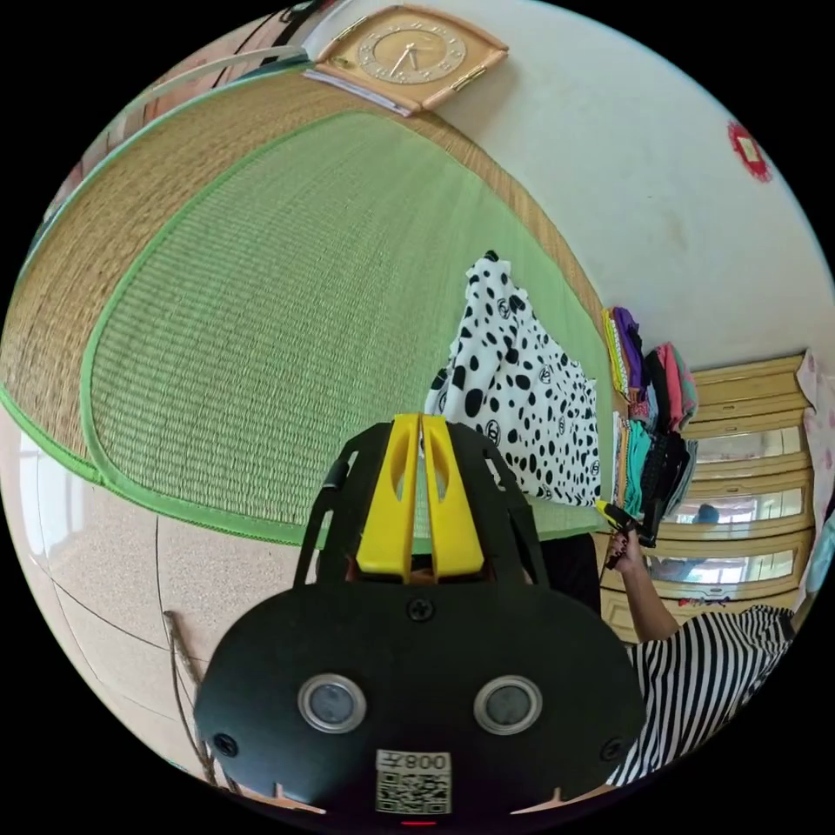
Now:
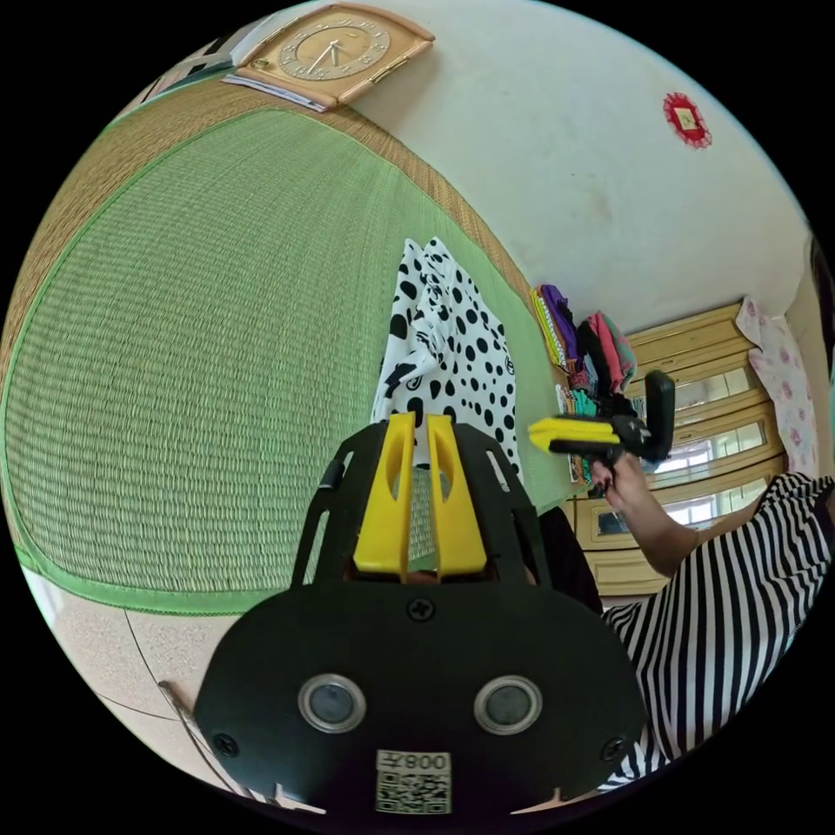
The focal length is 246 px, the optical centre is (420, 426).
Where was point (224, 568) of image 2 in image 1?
[294, 505]
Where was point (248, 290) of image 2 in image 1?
[347, 289]
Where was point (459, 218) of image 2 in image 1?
[538, 233]
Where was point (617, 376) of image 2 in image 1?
[677, 413]
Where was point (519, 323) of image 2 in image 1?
[586, 344]
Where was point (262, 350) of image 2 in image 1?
[355, 341]
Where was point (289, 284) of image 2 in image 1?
[381, 288]
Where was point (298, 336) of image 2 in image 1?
[386, 333]
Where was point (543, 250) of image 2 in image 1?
[619, 272]
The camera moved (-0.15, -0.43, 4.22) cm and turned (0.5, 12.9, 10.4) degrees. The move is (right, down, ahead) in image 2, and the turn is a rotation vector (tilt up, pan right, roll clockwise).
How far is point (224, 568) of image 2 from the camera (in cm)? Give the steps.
Match in image 1: (294, 505)
Lens distortion: too large to triangulate
Depth ≈ 11.2 cm
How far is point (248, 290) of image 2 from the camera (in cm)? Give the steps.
Match in image 1: (347, 289)
Lens distortion: too large to triangulate
Depth ≈ 15.8 cm
